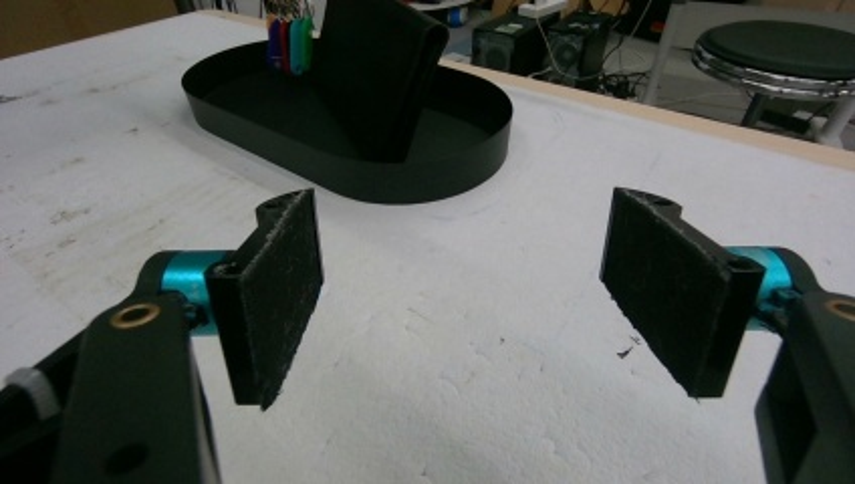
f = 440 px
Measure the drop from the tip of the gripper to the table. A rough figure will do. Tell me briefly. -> I'd estimate 8 centimeters.
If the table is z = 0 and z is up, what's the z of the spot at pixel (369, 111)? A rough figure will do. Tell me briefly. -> It's 3 centimeters up.
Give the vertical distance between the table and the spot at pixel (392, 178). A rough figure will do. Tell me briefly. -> It's 2 centimeters up.
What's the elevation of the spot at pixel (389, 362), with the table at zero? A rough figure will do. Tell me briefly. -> Its height is 0 centimeters.
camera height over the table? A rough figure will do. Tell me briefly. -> It's 16 centimeters up.
